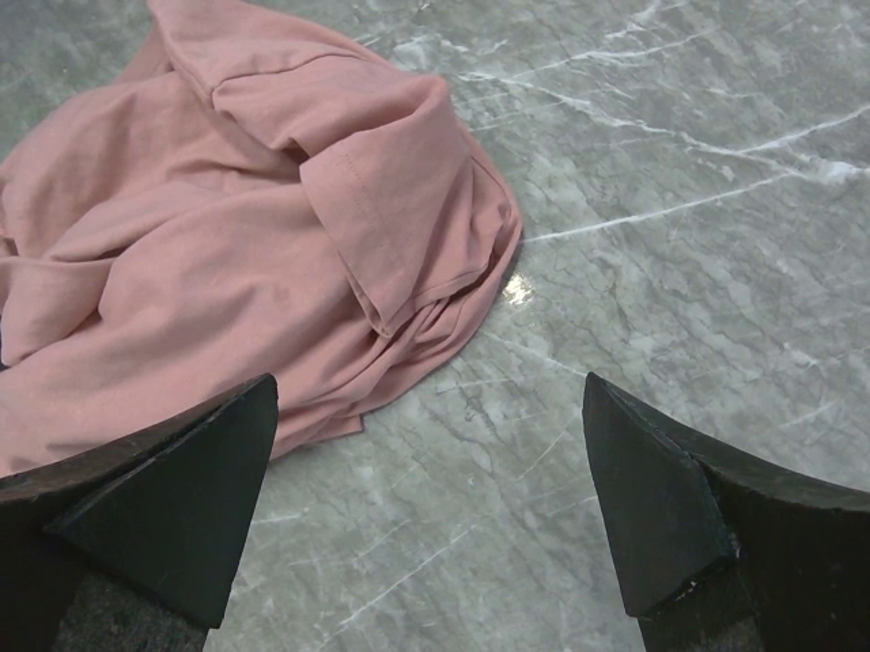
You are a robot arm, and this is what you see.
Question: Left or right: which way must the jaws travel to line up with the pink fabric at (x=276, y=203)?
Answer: left

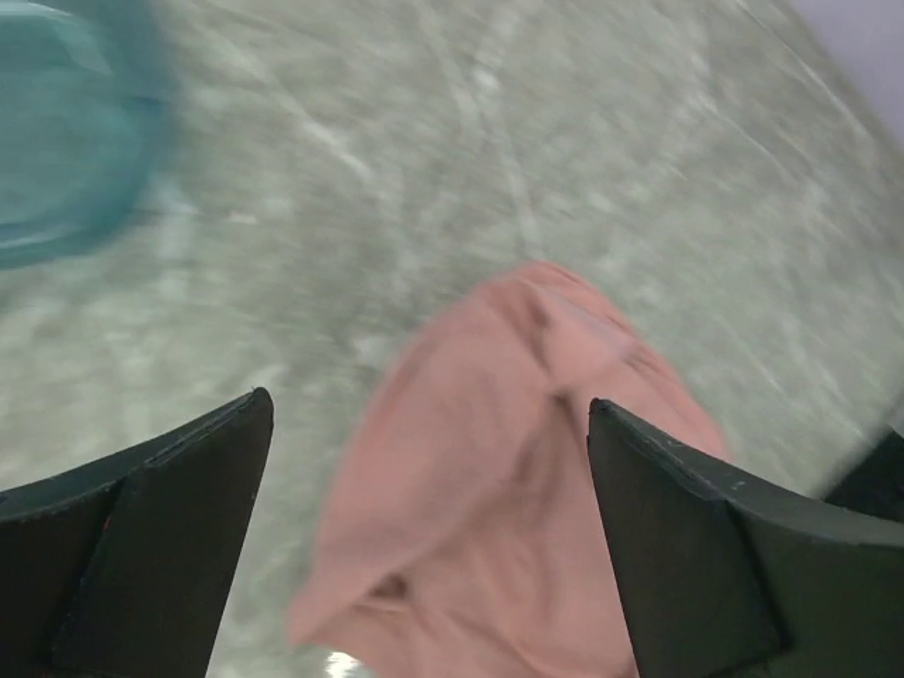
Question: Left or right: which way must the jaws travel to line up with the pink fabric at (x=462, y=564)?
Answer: right

